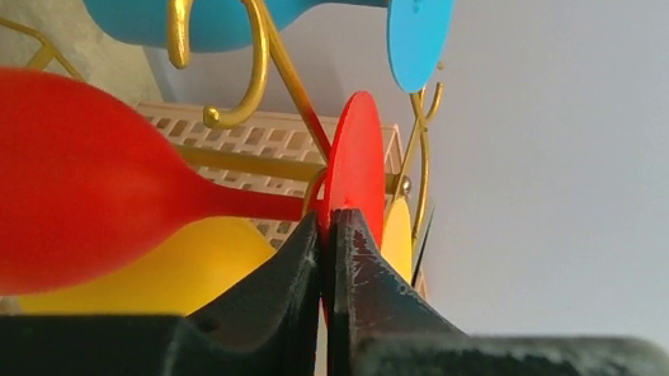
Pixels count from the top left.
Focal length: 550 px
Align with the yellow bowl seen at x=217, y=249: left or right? left
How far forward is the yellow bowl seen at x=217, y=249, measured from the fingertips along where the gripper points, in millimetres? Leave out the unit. 44
